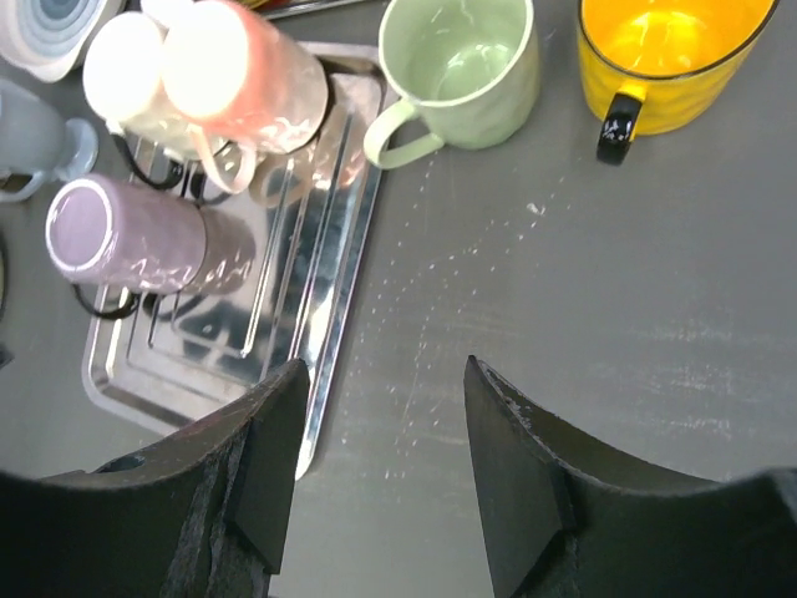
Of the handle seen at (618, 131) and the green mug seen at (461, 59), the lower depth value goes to the handle.
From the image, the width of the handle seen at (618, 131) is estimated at 16 mm.
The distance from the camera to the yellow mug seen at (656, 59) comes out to 311 mm.
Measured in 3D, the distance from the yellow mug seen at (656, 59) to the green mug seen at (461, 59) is 127 mm.
